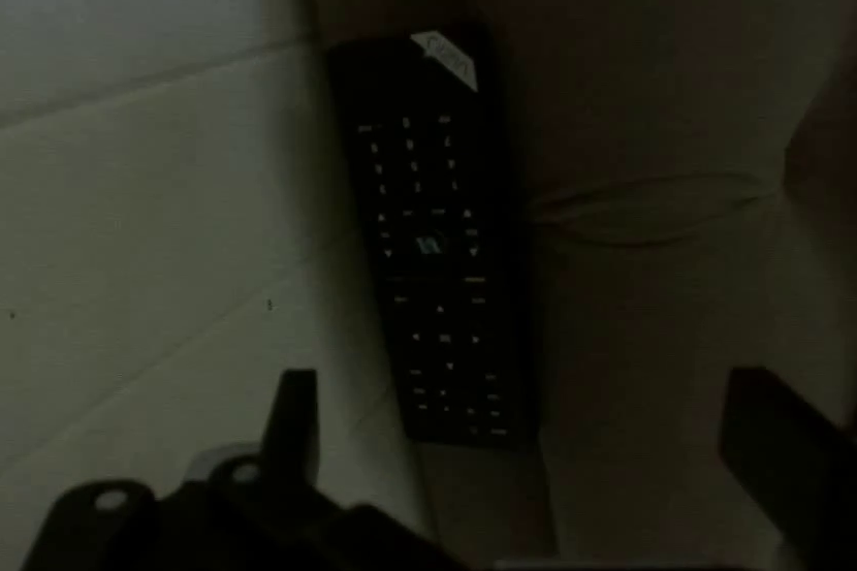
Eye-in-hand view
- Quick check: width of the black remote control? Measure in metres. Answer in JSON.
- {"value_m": 0.055}
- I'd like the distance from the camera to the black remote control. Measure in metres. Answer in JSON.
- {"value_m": 0.244}
